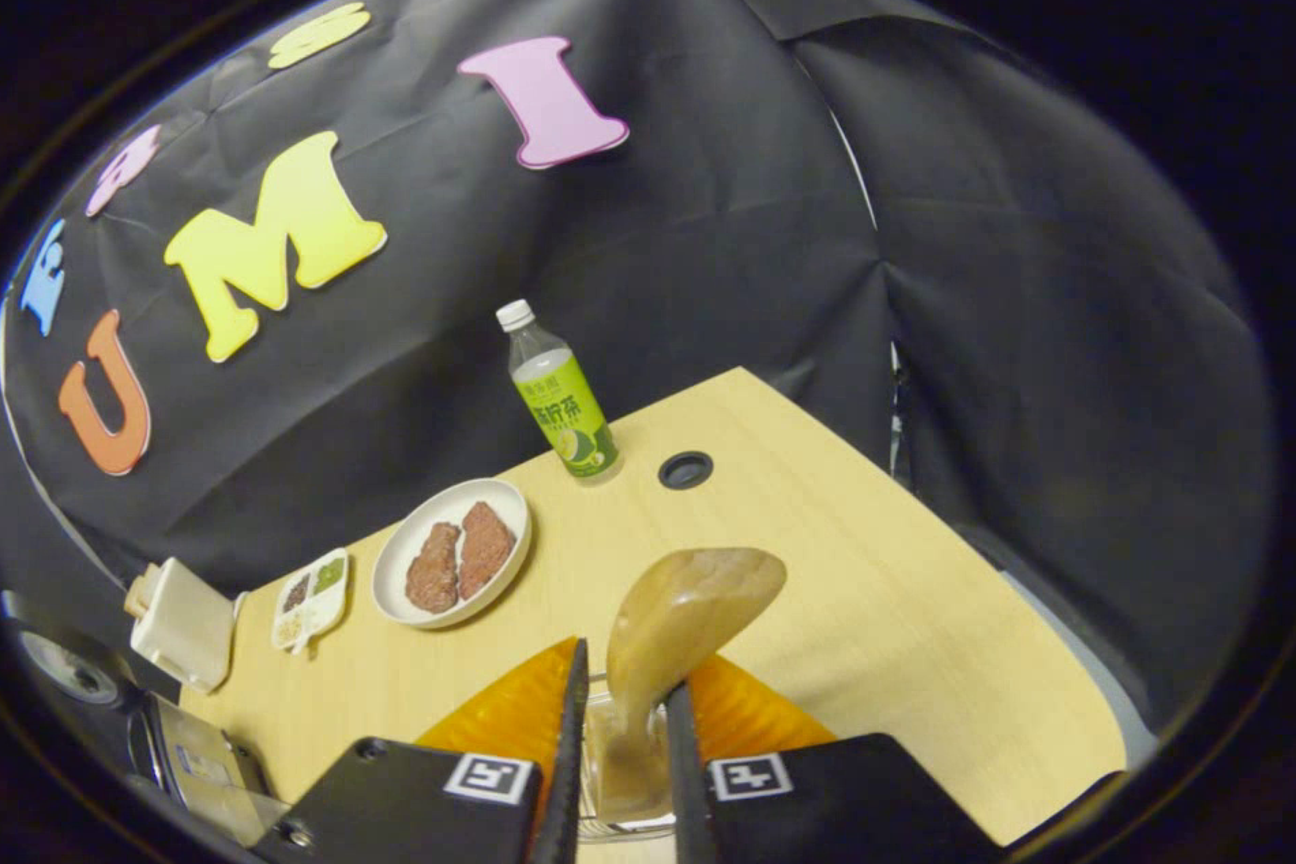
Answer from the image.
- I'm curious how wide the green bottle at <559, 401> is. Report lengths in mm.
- 61 mm
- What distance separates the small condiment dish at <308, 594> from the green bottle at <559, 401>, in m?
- 0.451 m
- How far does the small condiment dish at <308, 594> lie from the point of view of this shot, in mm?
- 462 mm
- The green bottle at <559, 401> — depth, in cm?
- 38.3 cm
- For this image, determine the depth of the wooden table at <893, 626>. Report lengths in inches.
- 8.4 in
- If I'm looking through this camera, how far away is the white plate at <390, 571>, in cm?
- 43.3 cm
